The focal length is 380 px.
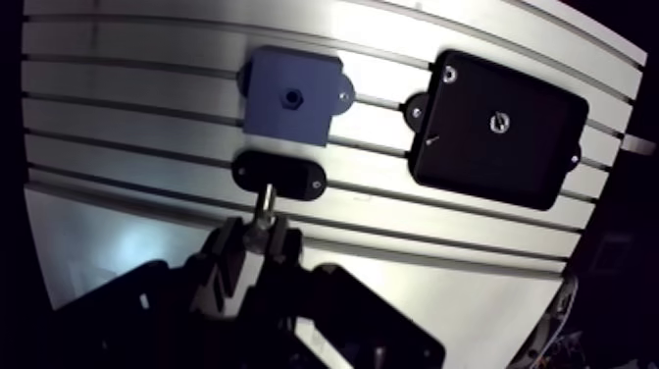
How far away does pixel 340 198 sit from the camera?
42.6cm

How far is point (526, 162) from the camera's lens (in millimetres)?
405

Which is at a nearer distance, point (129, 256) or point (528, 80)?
point (528, 80)

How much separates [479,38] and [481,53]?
1.6 cm

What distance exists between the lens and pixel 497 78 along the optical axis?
1.188 feet

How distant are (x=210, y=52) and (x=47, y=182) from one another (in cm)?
30.0

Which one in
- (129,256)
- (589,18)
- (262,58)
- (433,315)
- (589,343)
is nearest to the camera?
(262,58)

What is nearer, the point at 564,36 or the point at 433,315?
the point at 564,36

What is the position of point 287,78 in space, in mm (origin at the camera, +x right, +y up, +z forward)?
(-31, 96, 300)

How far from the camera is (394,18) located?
13.39 inches

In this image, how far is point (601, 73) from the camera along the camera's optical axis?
35.3 cm

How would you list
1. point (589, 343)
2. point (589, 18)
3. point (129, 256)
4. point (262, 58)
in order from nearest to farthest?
point (262, 58) < point (589, 18) < point (129, 256) < point (589, 343)

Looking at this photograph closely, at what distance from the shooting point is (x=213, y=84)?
369 mm

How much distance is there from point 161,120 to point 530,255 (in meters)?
0.508

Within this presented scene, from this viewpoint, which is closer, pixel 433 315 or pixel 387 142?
pixel 387 142

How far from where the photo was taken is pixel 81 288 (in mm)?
475

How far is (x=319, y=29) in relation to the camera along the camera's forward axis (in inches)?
13.61

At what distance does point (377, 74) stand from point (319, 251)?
0.214m

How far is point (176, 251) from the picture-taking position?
0.442m

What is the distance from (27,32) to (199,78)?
0.254m

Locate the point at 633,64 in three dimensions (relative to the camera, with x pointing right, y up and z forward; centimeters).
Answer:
(40.7, 17.3, 35.1)

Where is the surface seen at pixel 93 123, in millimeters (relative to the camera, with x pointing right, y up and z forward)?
(-278, 86, 382)

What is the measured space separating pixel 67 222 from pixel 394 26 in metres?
0.476
